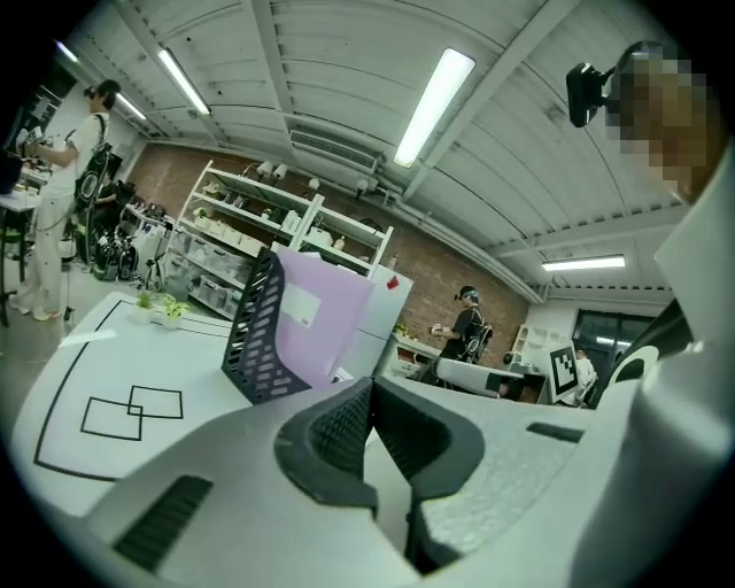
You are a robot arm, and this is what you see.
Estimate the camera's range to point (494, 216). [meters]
2.236 meters

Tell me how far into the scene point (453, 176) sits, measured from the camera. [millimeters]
1947 millimeters

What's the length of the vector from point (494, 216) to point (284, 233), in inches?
122.8 inches

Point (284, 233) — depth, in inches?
84.3 inches

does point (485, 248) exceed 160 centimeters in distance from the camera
Yes

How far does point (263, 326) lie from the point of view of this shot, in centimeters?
31.9 centimeters

